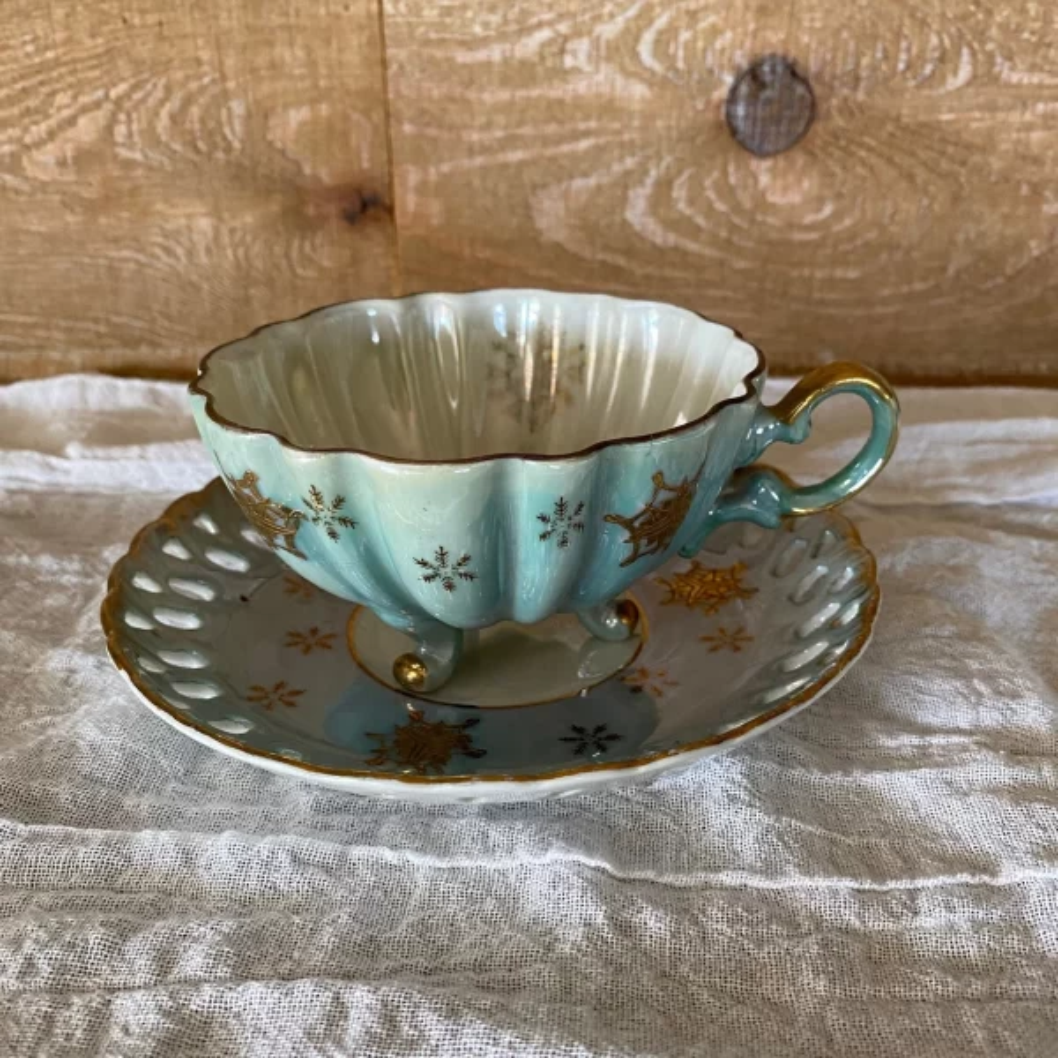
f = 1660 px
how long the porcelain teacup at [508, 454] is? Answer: 11.8 cm
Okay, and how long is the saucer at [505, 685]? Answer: 13.2 cm
